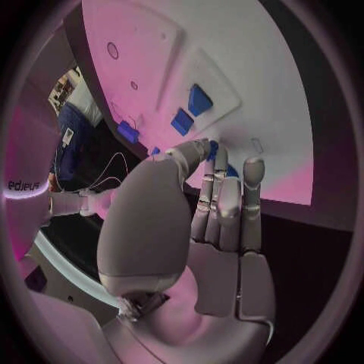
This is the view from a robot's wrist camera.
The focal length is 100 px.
Find the depth of the surface at column 165, row 88. [millimeters] Return JSON.
Answer:
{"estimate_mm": 103}
Find the depth of the surface at column 126, row 80. [millimeters] Return JSON.
Answer:
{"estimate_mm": 108}
Find the depth of the surface at column 259, row 136. [millimeters] Return JSON.
Answer:
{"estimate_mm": 85}
Find the depth of the surface at column 144, row 143. [millimeters] Return JSON.
Answer:
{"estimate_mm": 311}
Find the depth of the surface at column 148, row 128. [millimeters] Return JSON.
Answer:
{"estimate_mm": 210}
Find the depth of the surface at column 217, row 138. [millimeters] Return JSON.
Answer:
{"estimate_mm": 127}
Tell me how far into the scene the surface at column 189, row 128 sits, measured from the camera. [millimeters] Return JSON.
Answer:
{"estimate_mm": 113}
How far is the surface at column 126, row 80 to the surface at column 148, row 128, in millimeters? Return JSON.
Answer:
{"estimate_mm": 104}
